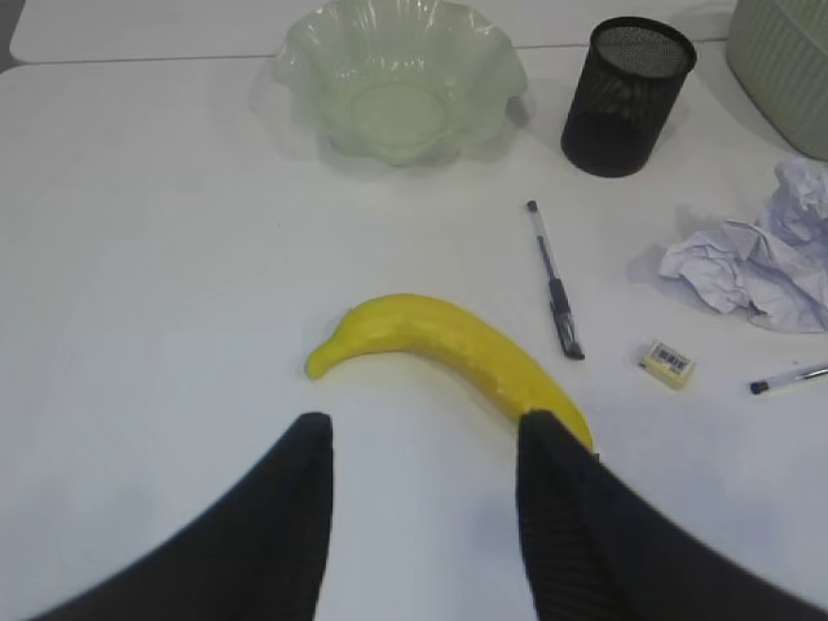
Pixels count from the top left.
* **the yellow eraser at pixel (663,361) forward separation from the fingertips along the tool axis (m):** 0.297
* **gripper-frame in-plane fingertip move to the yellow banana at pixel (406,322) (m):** left by 0.009, then down by 0.101
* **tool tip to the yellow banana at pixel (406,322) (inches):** 12.0
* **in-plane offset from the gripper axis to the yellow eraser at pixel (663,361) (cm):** right by 16.8, then down by 13.3
